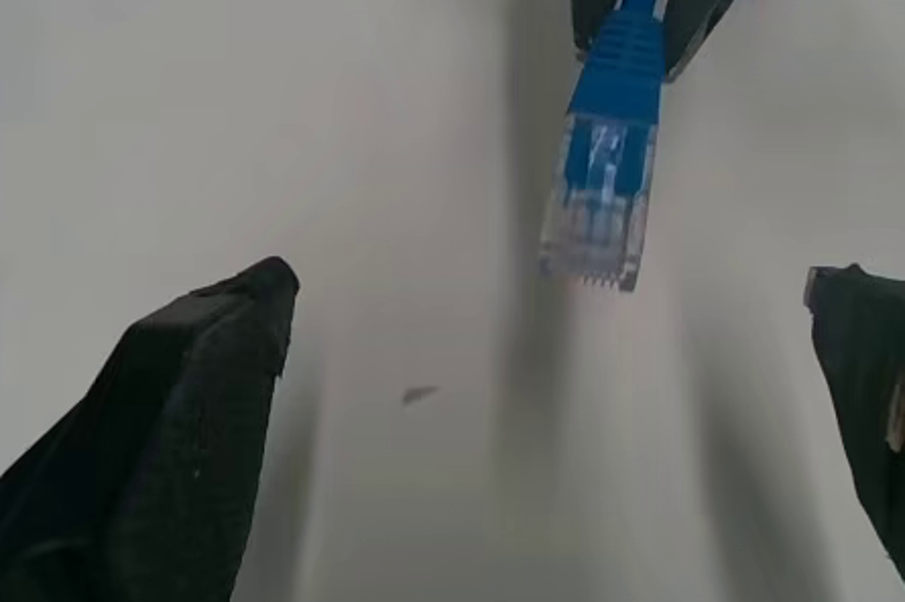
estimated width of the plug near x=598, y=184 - 1.1 centimetres.
